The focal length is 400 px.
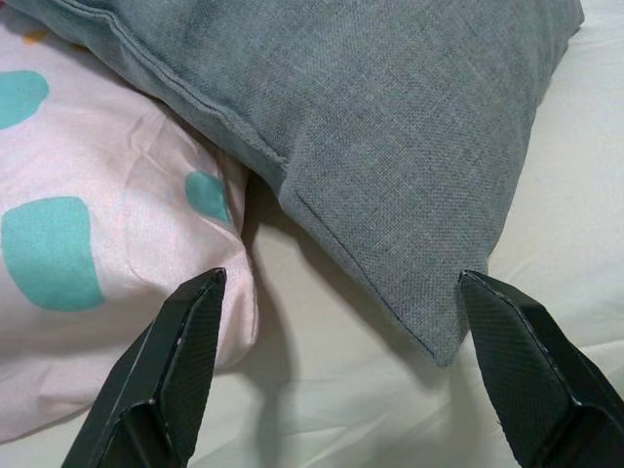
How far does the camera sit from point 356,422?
0.167 meters

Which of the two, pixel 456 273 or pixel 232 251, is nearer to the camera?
pixel 456 273

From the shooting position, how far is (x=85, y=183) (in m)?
0.143

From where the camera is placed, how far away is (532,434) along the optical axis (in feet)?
0.250

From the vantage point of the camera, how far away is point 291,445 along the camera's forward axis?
0.168 metres

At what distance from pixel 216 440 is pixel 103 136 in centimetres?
13.7

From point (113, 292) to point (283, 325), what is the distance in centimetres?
8.4

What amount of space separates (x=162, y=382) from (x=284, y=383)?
0.374ft

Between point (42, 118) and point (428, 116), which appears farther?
point (42, 118)

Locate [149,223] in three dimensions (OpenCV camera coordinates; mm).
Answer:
(-56, -2, 136)

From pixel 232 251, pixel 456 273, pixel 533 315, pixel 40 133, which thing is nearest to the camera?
pixel 533 315

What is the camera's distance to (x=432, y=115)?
0.127m

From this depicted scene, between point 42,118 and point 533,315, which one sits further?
point 42,118

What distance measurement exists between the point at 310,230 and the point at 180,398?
0.077 metres

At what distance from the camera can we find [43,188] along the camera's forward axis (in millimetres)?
143

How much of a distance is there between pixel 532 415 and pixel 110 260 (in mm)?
124

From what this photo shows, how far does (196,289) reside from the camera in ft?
0.310

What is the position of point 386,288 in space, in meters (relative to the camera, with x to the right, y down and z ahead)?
(0.023, 0.018, 0.123)

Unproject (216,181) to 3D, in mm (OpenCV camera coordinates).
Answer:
(-44, -22, 180)

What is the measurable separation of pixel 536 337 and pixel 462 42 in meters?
0.113

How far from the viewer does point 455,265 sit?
12.1 centimetres

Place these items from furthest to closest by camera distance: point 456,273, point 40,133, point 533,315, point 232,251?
1. point 40,133
2. point 232,251
3. point 456,273
4. point 533,315

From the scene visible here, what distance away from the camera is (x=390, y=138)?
0.123 meters
